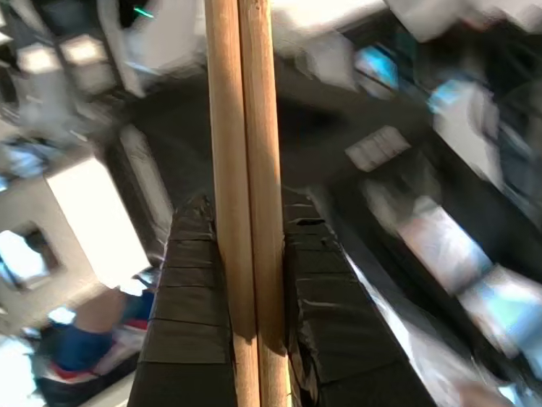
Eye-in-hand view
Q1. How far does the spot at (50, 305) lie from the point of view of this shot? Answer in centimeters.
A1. 44.2 cm

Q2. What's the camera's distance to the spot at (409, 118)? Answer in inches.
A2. 12.6 in

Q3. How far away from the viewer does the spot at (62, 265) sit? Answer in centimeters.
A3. 43.6 cm

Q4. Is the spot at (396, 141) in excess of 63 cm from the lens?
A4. no

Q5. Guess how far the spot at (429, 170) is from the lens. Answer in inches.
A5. 12.3 in

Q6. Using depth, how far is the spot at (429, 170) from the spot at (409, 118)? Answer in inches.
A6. 1.4 in

